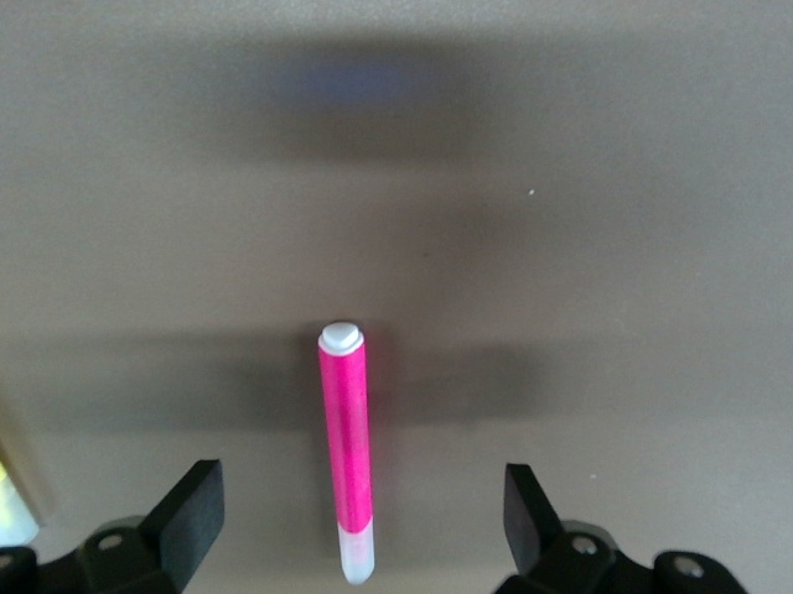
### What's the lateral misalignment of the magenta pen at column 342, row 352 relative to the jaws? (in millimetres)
8 mm left

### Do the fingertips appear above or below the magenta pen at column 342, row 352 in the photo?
Below

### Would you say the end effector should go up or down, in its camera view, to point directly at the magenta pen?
Up

